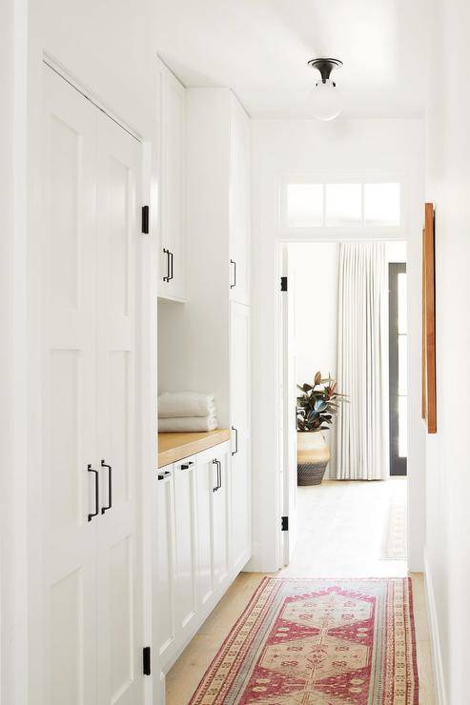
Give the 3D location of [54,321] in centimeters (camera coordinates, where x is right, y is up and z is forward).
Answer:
(-43, 7, 197)

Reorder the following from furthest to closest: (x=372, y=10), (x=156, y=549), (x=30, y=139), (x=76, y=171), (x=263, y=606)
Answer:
1. (x=263, y=606)
2. (x=372, y=10)
3. (x=156, y=549)
4. (x=76, y=171)
5. (x=30, y=139)

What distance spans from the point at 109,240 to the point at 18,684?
1218 millimetres

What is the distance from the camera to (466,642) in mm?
1686

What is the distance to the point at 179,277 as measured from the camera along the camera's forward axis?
4.28 m

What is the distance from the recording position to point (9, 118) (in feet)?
5.59

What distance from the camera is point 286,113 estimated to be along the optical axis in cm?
488

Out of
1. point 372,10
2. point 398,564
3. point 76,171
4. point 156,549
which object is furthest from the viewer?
point 398,564

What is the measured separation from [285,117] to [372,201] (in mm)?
735

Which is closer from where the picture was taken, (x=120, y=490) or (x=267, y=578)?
(x=120, y=490)

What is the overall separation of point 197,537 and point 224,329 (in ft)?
3.91

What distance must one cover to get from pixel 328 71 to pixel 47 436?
9.21 feet

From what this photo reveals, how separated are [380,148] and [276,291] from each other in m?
1.07

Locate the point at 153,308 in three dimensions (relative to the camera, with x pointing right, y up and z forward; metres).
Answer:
(-0.28, 0.15, 2.78)

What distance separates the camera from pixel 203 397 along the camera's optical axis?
4.12m

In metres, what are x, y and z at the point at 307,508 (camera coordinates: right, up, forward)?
(0.62, -1.34, 7.08)

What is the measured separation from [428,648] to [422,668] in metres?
0.26

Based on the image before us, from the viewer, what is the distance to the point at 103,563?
91.0 inches

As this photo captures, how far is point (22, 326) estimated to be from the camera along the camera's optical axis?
1.75m

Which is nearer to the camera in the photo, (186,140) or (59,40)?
(59,40)

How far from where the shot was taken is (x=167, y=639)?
314 centimetres

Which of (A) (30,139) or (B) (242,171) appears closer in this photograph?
(A) (30,139)

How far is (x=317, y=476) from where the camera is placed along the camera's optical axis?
8242mm
